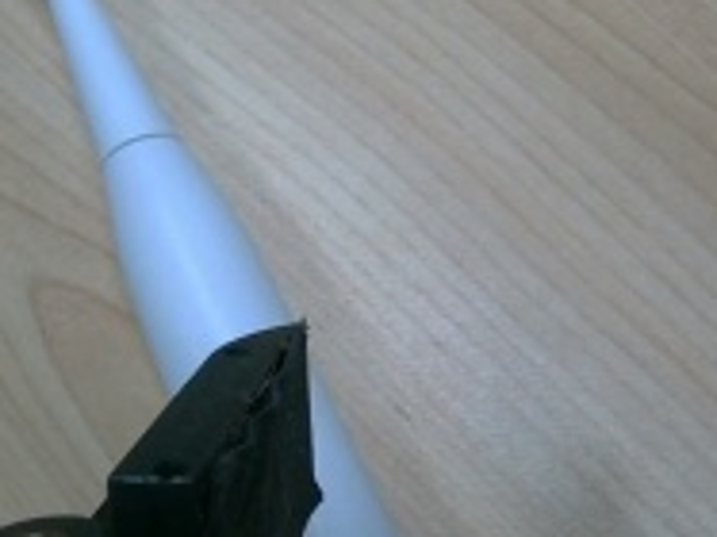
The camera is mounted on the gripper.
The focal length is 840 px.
Operator: How far is the spot at (51,366) from where the picture was taken, in cm? No need to be exact. Reply in plain English.
Robot: 17 centimeters from the camera.
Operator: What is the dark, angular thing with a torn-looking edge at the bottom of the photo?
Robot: It looks like a finger of the robot's gripper.
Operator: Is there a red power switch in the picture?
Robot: No, there is no red power switch in view.
Operator: What's the z-distance of the spot at (182,420) from the camera, in cm? No need to be exact. Reply in plain English.
Robot: Close to 8 centimeters.
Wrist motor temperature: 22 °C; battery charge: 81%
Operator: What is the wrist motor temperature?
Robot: The wrist motor temperature is 22 °C.
Operator: For this image, determine the depth of the spot at (67,304). Measure in cm. No need to be exact. Reply in plain English.
Robot: Roughly 17 centimeters from the viewpoint.
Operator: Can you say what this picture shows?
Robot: A smooth, pale, tapered object with a thin seam around it lies on a wood-grain surface, with a black gripper finger in front of it.
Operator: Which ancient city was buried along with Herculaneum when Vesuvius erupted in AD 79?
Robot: Pompeii was buried along with Herculaneum in that eruption.
